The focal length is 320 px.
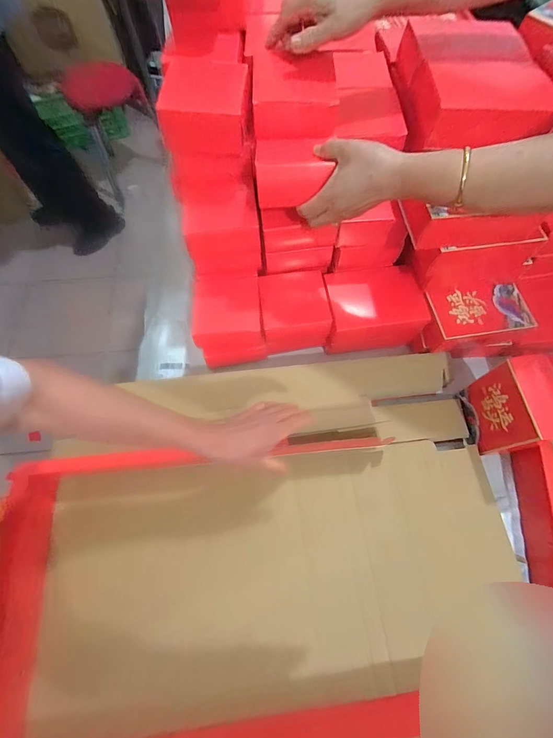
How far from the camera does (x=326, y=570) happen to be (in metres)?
0.505

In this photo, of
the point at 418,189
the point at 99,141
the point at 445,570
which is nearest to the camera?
the point at 418,189

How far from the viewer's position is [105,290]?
1.695 metres

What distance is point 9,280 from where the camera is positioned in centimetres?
160.4

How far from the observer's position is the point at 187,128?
47.0cm

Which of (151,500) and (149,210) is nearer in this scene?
(151,500)

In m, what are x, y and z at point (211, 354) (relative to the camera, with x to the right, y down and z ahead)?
(-0.121, -0.028, 0.597)

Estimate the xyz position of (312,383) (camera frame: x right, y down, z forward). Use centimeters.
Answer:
(6.8, 2.8, 59.6)

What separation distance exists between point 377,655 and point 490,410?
0.395m

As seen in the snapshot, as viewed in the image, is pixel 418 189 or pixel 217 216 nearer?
pixel 418 189

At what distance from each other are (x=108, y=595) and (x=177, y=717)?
179 mm

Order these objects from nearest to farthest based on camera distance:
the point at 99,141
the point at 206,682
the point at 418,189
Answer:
the point at 418,189 → the point at 206,682 → the point at 99,141

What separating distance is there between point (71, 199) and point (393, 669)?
2.387 m

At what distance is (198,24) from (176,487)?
79.2 cm

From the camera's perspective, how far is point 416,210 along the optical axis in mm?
429

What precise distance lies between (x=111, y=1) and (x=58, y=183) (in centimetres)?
104.9

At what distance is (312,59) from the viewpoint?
49.0cm

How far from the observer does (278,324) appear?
58.0cm

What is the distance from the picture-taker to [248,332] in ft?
1.839

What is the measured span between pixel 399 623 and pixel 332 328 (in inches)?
18.34

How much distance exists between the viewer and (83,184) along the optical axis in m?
1.797

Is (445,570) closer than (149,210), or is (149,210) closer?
(445,570)

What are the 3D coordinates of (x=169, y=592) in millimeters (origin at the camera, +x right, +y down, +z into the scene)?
(-161, 337, 481)
